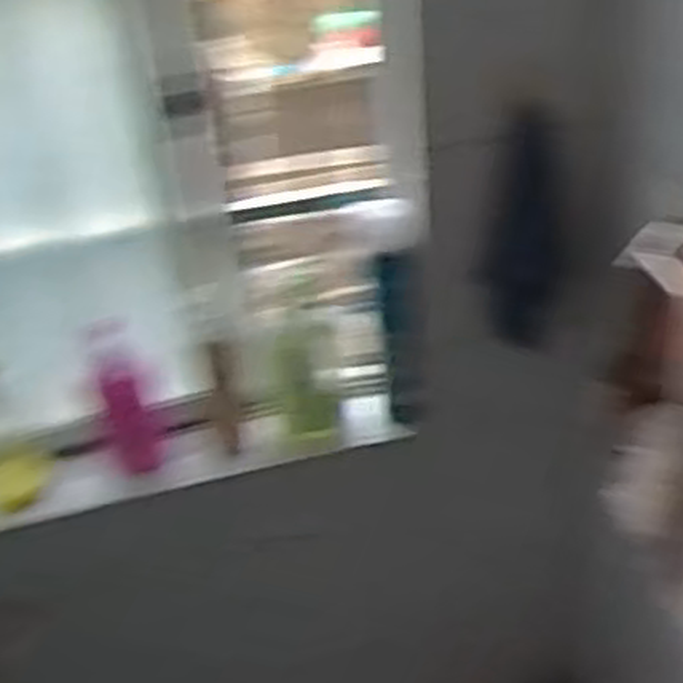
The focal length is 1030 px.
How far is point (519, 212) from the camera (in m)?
1.36
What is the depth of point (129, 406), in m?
1.47
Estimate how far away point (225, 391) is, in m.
1.50
